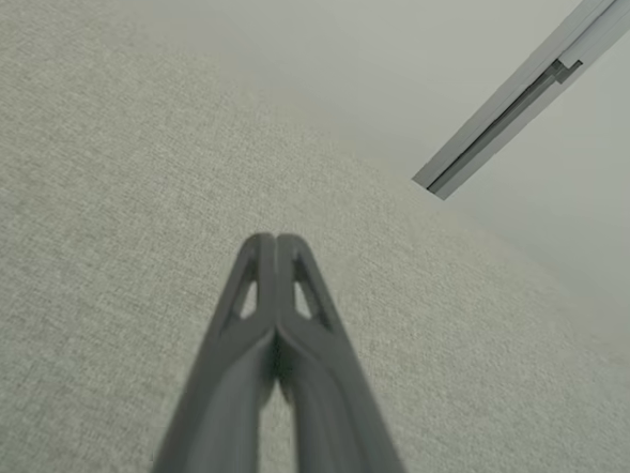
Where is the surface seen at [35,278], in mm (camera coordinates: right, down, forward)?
(-99, 15, 182)

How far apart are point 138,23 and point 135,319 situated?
0.28 meters

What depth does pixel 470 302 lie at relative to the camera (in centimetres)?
35.1

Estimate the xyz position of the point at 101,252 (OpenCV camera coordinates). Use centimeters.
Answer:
(-8.5, 0.6, 20.6)

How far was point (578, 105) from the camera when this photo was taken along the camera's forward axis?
70.8cm

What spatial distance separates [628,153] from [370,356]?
2.152 feet

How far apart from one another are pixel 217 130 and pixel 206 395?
27.5 centimetres

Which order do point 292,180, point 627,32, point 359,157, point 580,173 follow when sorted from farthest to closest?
point 580,173 → point 627,32 → point 359,157 → point 292,180

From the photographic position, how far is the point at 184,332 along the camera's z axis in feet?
0.67

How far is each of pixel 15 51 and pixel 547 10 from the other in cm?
61.2

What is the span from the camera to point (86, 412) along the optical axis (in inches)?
6.46

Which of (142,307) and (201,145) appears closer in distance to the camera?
(142,307)

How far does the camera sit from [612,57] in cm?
66.8

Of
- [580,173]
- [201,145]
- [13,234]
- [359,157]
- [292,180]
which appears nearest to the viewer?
[13,234]

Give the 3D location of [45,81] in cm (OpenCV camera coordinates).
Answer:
(-13.8, -7.9, 25.7)

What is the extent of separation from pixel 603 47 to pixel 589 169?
174 millimetres

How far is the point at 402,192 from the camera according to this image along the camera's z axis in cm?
42.7

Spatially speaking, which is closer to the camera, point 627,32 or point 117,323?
point 117,323

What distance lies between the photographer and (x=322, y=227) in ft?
1.01

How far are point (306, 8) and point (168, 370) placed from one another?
0.59m

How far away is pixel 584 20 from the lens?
64.6 cm

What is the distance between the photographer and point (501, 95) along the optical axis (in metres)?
0.71

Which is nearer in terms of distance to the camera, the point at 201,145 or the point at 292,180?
the point at 201,145
